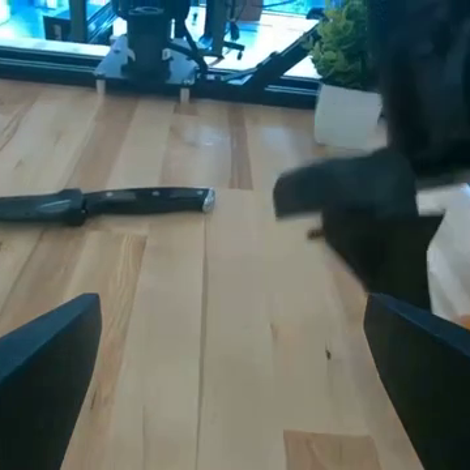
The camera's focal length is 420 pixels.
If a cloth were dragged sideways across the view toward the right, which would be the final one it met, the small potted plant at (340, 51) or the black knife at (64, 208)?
the small potted plant
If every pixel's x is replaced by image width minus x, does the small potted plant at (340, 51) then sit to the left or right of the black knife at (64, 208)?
left
